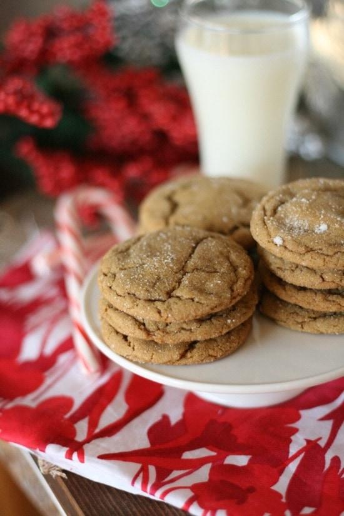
Input: Hey, how wide's the milk?
Output: About 8.0 cm.
Input: width check, the top cookie in stack seen at x=176, y=296 vs 10 cm: is it wider
Write 1 for yes and 0 for no.
Output: 0
Input: How far back from the lens is the top cookie in stack seen at x=176, y=296?
Output: 42.9 cm, roughly.
Input: the red and white striped candy cane seen at x=80, y=254 how wide
Output: The red and white striped candy cane seen at x=80, y=254: about 5.0 cm.
Input: Estimate depth: the red and white striped candy cane seen at x=80, y=254.
Output: The camera is 56.0 cm from the red and white striped candy cane seen at x=80, y=254.
Input: The cookie with cracked surface seen at x=181, y=328 — how long is it?
Output: 7.9 cm.
Input: Measure how far the red and white striped candy cane seen at x=80, y=254 and the cookie with cracked surface seen at x=181, y=328 are from each other.
Output: My estimate is 15.3 cm.
